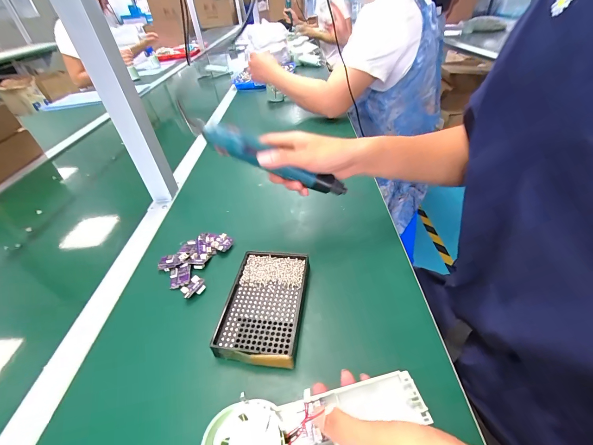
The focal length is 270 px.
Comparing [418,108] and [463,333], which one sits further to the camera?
[418,108]

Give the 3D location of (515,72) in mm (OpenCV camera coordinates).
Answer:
(204, -140, 255)

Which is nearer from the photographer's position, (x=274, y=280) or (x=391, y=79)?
(x=274, y=280)

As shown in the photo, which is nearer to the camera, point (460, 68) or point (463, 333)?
point (463, 333)

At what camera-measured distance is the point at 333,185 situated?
394mm

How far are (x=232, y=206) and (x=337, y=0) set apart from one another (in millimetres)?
867

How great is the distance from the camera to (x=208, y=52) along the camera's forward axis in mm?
1813

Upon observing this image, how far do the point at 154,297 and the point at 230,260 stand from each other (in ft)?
0.357

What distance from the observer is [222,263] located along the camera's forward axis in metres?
0.404

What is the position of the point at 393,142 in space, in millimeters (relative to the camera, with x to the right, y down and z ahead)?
(128, -106, 361)

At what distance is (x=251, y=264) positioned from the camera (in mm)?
371

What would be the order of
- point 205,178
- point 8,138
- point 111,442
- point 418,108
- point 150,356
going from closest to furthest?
1. point 111,442
2. point 150,356
3. point 205,178
4. point 8,138
5. point 418,108

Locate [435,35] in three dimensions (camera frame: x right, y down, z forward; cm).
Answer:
(36.8, -49.2, 72.1)

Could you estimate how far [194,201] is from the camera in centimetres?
50.2

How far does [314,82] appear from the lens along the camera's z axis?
2.390 ft

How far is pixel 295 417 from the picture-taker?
22.8cm

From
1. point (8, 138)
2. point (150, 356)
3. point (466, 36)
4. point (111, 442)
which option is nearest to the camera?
point (111, 442)

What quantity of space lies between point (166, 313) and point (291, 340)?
17.0cm

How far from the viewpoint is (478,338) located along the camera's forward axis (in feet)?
1.083

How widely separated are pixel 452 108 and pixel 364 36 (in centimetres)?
119.9

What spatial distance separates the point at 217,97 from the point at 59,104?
0.655 meters

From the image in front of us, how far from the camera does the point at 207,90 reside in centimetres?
134.7

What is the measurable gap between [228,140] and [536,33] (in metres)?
0.322
